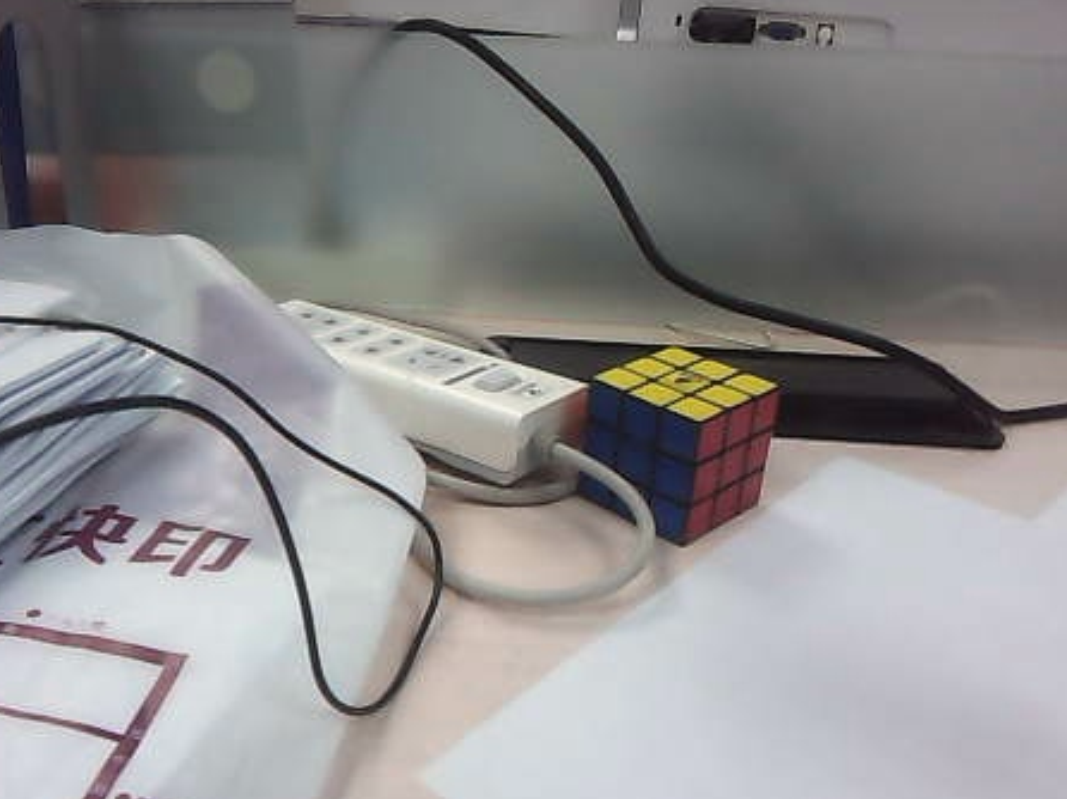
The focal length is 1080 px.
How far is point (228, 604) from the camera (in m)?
0.359
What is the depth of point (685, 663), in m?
0.380
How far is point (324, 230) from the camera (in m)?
0.665
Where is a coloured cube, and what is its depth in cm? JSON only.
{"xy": [683, 422], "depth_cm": 42.8}
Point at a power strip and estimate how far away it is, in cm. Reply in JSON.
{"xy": [486, 415], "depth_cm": 46.0}
